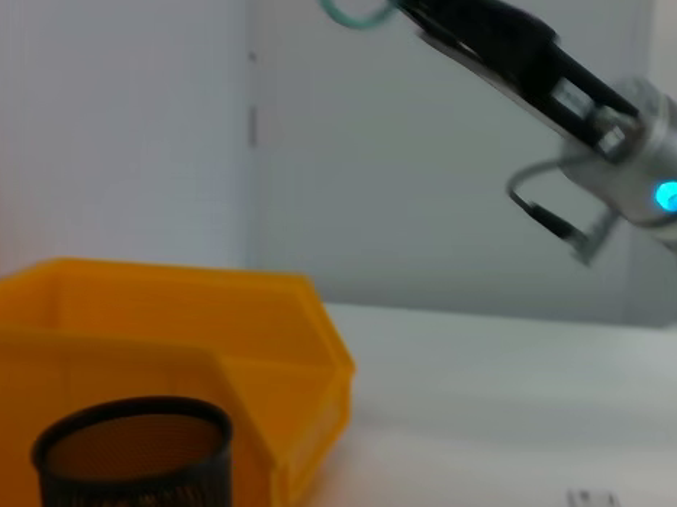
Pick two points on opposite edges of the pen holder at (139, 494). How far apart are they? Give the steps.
Physical size ~ 7.7 cm
Opposite edges: (39, 491), (231, 486)
Size in the image = sqrt((231 - 39)**2 + (491 - 486)**2) = 192 px
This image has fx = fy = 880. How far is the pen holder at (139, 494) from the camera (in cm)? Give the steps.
Distance = focal length * physical size / size in the image = 880 * 7.7 / 192 = 35.3 cm
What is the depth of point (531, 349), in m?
0.79
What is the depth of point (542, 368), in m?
0.75
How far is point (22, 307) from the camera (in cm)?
57.3
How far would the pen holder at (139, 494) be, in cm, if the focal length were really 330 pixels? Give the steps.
Distance = focal length * physical size / size in the image = 330 * 7.7 / 192 = 13.2 cm
